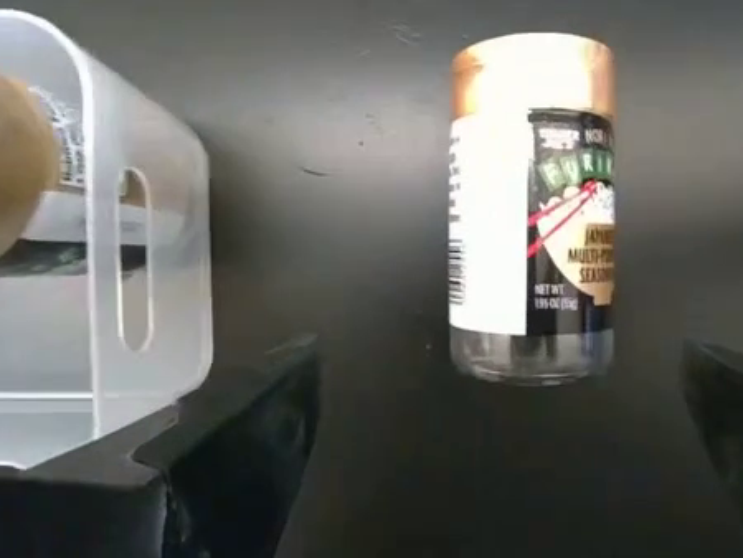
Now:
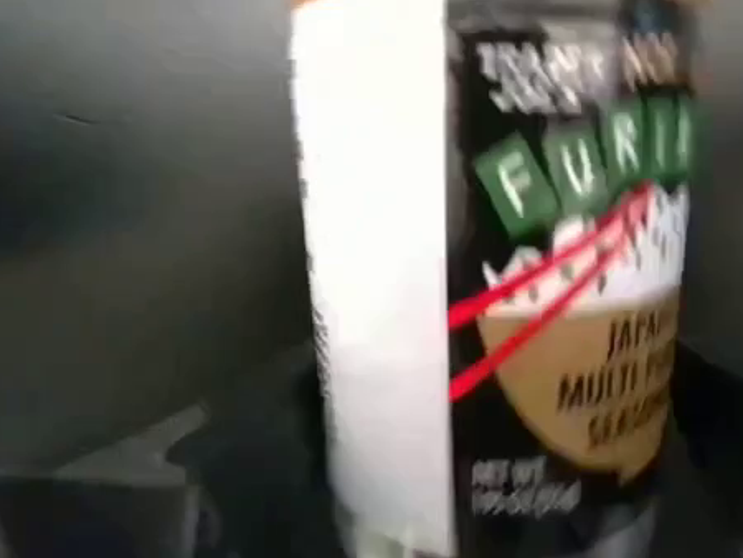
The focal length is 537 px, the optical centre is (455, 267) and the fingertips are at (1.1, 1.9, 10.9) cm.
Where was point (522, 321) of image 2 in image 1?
[553, 224]
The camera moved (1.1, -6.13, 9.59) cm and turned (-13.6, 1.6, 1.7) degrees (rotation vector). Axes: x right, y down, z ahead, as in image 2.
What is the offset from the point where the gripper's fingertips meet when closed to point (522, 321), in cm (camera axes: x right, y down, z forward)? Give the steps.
Same point in image 1: (553, 224)
Lens distortion: small
With the camera's turn undone = (553, 224) rotated by (13.6, -1.6, -1.7) degrees = (539, 88)
Shift in y = 88 - 321 = -233 px
Pixels from centre = 88 - 267 = -179 px
Depth = (focal length * move down - pixels from centre * move ahead) / shift = (537 * (-6.13) - (-179) * 9.59) / (-233) = (-3291.81 - (-1716.61)) / (-233) = -1575.2 / (-233) = 6.8 cm
Right of the camera = (x - centre x) * depth / focal length = (522 - 455) * 6.8 / 537 = 0.8 cm
Down from the camera = (y - centre y) * depth / focal length = (321 - 267) * 6.8 / 537 = 0.7 cm
Offset = (right, down, depth) - fingertips = (0.8, 0.7, 6.8) - (1.1, 1.9, 10.9) = (-0.3, -1.2, -4.1) cm
Between the fingers? no
